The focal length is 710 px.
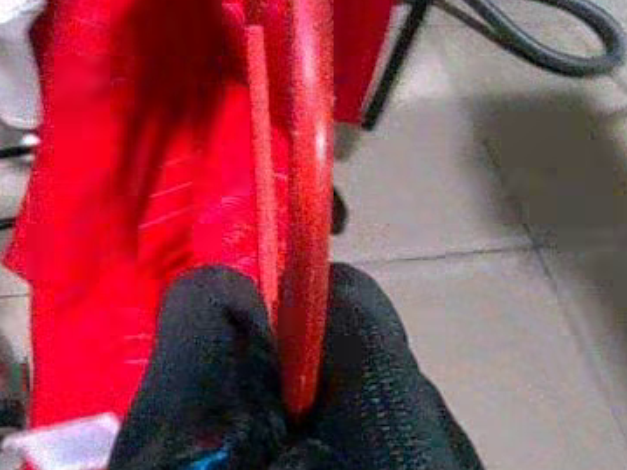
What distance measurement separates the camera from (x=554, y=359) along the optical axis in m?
1.032

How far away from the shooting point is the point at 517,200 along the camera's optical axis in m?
1.184

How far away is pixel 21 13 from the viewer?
0.659 meters

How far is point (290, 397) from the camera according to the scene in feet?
0.216

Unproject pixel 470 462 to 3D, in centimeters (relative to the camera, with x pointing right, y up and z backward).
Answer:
(1.4, -2.1, -6.6)

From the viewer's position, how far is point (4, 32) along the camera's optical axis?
2.180 ft

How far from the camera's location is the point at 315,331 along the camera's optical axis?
2.52 inches

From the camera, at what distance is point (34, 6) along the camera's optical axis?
67.0cm

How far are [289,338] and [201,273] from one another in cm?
2.2

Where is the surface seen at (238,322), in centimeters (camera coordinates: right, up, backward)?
(-0.8, -0.9, -7.0)

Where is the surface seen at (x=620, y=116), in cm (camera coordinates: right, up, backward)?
(54.8, 21.4, -133.1)

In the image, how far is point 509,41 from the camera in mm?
1388

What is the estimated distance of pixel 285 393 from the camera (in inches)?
2.60
